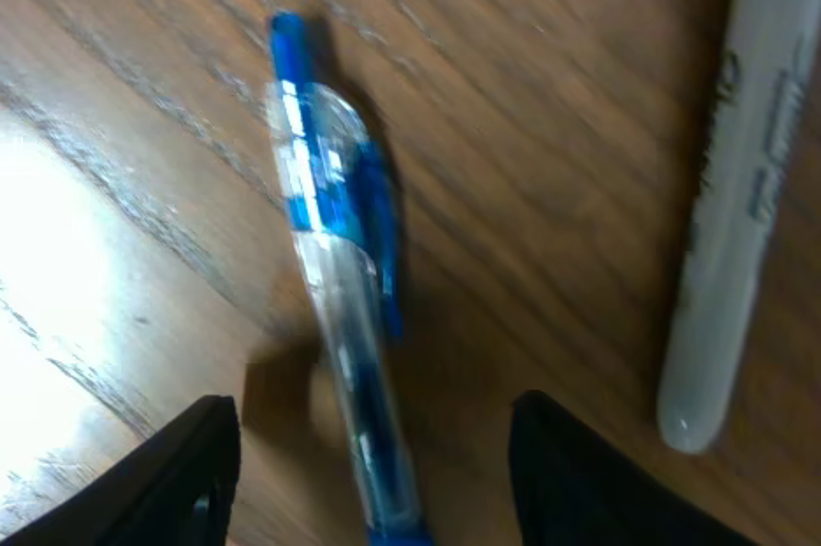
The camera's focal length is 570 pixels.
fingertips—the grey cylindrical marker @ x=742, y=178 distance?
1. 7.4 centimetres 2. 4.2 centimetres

1

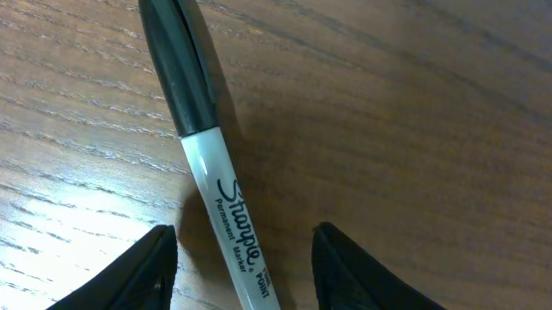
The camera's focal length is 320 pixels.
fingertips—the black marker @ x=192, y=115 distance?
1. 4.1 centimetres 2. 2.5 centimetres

1

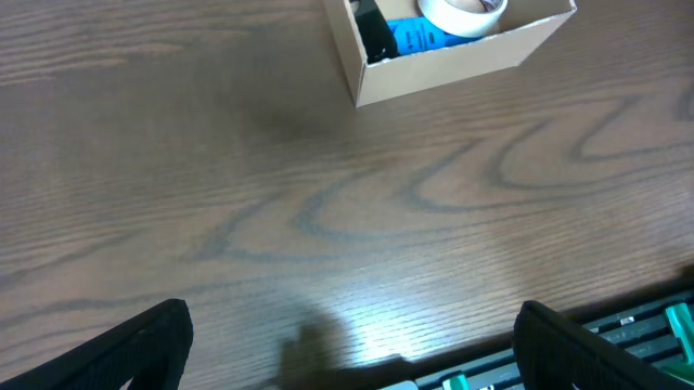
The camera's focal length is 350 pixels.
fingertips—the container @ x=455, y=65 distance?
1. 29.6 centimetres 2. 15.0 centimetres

1

